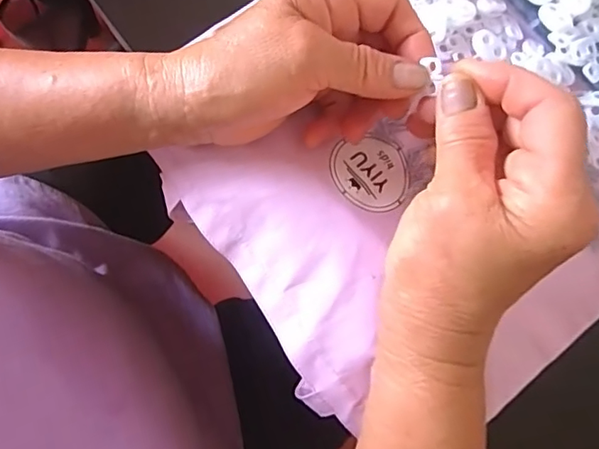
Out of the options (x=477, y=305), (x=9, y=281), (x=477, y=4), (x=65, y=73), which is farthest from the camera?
(x=477, y=4)

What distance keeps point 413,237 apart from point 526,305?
0.420ft

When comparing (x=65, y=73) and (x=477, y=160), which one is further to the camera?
(x=65, y=73)

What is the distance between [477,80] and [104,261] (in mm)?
340

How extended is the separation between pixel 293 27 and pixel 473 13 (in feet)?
0.462

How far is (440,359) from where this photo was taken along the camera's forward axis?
23.5cm

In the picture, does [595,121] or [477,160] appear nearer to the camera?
[477,160]

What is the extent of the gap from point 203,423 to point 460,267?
9.74 inches

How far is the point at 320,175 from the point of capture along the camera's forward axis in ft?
0.939

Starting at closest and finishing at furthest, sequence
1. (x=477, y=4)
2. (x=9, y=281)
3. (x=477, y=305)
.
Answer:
(x=477, y=305) → (x=9, y=281) → (x=477, y=4)

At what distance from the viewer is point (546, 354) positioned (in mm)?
311

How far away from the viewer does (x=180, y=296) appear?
0.475m

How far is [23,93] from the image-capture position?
248 millimetres

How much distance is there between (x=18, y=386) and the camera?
0.238m

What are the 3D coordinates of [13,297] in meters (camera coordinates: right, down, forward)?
(-0.158, 0.039, 0.279)

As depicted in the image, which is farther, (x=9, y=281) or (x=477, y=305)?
(x=9, y=281)

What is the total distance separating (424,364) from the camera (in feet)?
0.779

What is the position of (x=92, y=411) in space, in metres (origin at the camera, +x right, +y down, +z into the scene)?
(-0.106, 0.093, 0.269)

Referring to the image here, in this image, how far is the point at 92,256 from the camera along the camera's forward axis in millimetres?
440

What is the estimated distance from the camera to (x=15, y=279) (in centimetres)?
29.5

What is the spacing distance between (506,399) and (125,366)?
0.218 m

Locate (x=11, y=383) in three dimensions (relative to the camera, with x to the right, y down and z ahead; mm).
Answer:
(-131, 71, 235)

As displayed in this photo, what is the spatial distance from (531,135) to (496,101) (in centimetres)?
2.7
